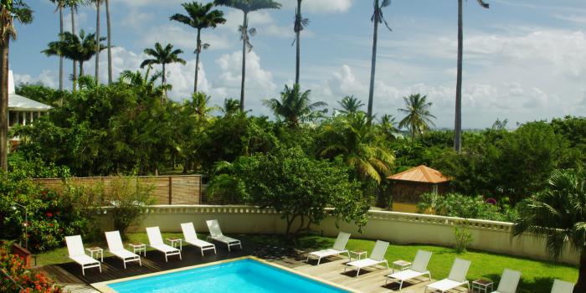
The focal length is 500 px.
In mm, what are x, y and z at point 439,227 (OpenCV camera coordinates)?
(5208, 2880, 17797)

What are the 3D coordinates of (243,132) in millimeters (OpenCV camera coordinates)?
(-2696, -748, 27016)

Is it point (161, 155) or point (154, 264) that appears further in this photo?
point (161, 155)

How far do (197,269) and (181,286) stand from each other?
3.70 ft

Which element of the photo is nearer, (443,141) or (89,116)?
(89,116)

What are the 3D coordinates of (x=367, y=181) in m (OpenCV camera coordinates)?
(3.48, 1.61, 23.19)

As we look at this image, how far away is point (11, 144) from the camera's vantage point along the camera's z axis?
31922 millimetres

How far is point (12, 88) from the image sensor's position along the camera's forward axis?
41875 mm

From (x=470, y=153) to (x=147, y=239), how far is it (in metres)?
16.8

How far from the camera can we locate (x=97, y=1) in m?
43.2

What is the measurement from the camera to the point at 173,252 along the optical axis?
16.4m

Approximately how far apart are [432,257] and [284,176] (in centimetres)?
550

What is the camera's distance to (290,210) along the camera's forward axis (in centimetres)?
1697

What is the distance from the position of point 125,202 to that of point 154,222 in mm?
1911

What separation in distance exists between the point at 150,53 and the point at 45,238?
114 ft

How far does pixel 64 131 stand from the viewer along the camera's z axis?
69.6 ft

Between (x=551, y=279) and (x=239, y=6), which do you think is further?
(x=239, y=6)

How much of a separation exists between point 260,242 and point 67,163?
9.55 metres

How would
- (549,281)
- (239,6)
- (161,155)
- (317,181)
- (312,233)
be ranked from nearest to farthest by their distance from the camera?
(549,281), (317,181), (312,233), (161,155), (239,6)

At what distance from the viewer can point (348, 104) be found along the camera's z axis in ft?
183

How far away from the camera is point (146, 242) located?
17.5 metres

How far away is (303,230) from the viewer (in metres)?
18.8

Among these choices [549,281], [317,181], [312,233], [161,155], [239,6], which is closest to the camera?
[549,281]
